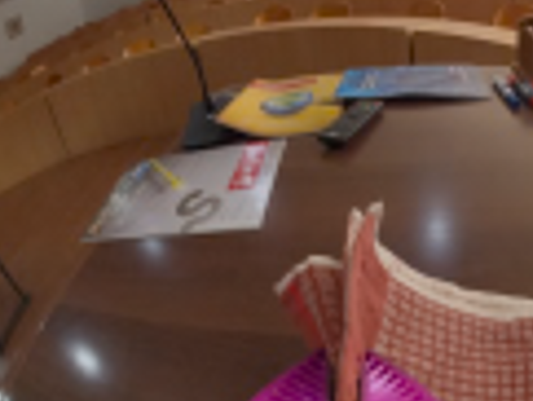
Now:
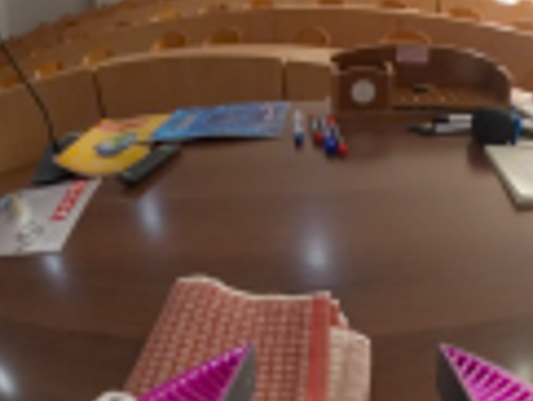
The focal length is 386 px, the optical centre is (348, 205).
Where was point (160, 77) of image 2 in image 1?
[271, 50]
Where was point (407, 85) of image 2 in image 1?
out of view
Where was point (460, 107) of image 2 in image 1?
out of view
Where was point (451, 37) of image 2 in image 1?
out of view
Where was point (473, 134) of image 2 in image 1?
out of view
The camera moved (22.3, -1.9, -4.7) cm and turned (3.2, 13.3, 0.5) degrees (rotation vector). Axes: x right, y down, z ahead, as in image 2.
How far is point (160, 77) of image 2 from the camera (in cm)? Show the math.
Same point in image 1: (271, 50)
Lens distortion: too large to triangulate
Depth ~ 232.1 cm
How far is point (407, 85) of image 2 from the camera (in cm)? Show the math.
Same point in image 1: out of view, so can't triangulate
Depth ~ 85.4 cm
